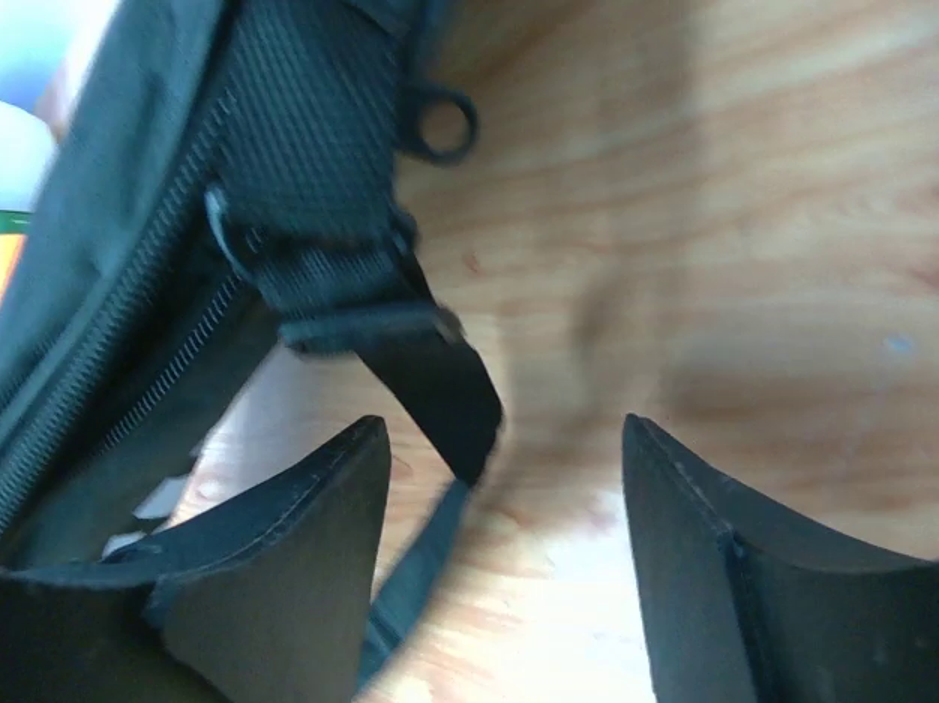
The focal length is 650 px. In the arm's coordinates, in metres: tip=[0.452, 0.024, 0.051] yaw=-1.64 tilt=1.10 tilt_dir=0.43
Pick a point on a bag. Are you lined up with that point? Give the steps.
Bag: pixel (224, 231)
Where the gripper would land if lowered vertically: (576, 423)
Offset right in the picture ~ 0.020 m (as if seen from straight overhead; perspective puts the point's pixel left of the landing spot)
Offset up in the picture ~ 0.034 m
Picture right, in the arm's axes = (cos(yaw), sin(yaw)) = (cos(-1.64), sin(-1.64)) = (-0.069, -0.998)
Picture up, in the arm's axes = (-sin(yaw), cos(yaw)) = (0.998, -0.069)
Move = offset right * picture right + offset up * picture up = 0.020 * (-0.069, -0.998) + 0.034 * (0.998, -0.069) = (0.033, -0.022) m
Goal = tip + move = (0.452, 0.024) + (0.033, -0.022) = (0.485, 0.002) m
Length of the move = sqrt(0.033**2 + (-0.022)**2) = 0.040 m
Lined up (within 0.02 m)? 0.040 >= 0.02, so no
